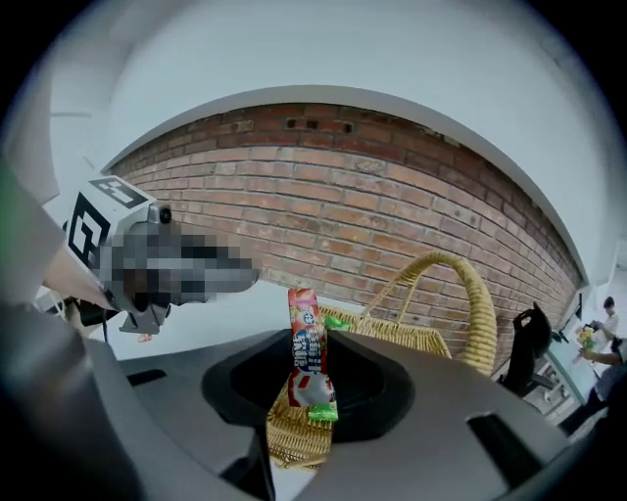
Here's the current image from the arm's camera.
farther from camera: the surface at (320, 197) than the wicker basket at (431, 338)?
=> Yes
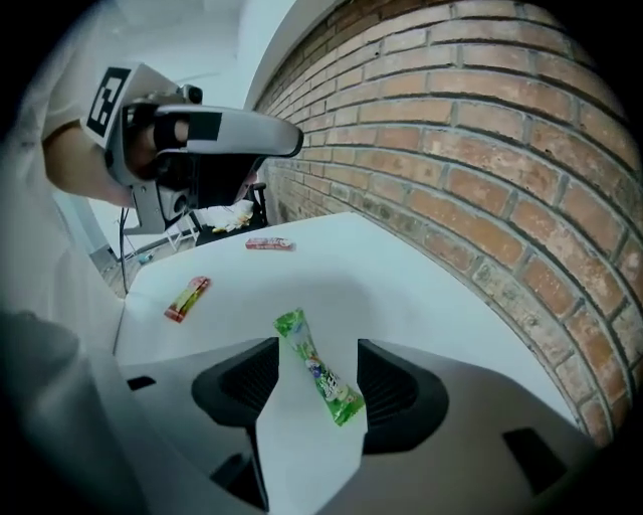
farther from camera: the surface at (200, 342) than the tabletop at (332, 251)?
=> No
